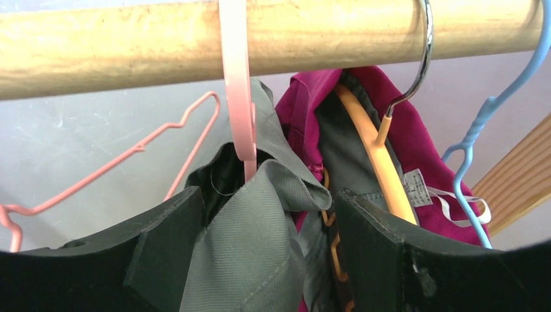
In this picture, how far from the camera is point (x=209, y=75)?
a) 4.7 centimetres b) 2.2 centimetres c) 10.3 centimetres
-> c
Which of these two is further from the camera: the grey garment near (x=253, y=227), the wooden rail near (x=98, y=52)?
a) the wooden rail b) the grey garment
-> b
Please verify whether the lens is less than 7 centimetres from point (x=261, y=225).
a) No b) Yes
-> a
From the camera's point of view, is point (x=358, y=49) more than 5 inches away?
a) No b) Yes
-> a
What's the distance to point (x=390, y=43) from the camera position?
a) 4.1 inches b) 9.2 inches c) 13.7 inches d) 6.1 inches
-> a
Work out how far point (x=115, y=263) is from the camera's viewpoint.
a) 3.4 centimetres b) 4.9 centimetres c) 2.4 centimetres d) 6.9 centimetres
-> d
